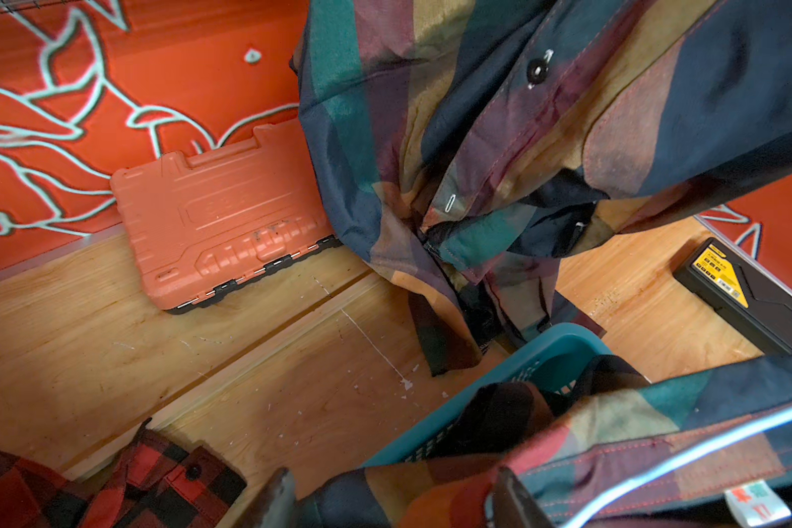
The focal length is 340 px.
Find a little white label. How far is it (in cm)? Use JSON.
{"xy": [755, 510], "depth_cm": 12.3}
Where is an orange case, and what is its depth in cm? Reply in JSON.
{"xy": [221, 219], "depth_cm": 39.8}
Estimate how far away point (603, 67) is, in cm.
17.4
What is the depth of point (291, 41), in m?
0.438
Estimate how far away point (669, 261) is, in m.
0.509
